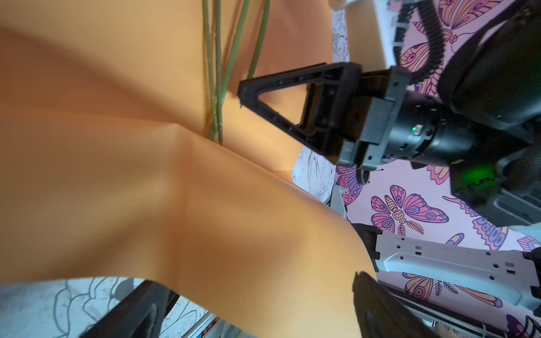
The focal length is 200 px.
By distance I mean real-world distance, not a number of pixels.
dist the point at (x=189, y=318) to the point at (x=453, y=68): 290 mm.
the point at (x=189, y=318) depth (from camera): 180 mm.
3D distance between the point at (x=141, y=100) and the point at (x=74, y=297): 106 mm.
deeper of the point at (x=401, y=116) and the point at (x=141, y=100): The point at (x=401, y=116).
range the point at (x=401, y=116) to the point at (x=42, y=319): 247 mm.
